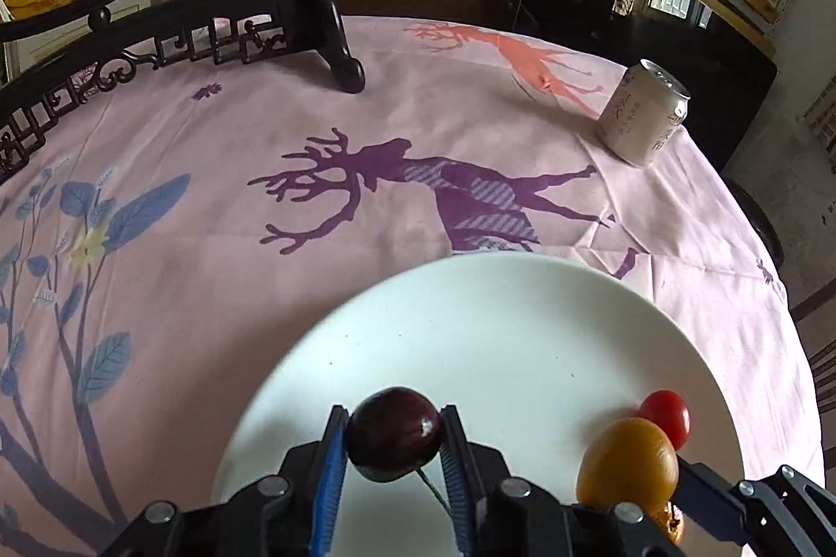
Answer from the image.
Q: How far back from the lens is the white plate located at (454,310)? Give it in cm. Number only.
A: 16.0
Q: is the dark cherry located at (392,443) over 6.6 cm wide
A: no
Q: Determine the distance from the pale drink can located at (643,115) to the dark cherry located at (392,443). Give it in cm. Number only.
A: 31.5
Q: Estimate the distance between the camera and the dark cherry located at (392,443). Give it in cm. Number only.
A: 10.3
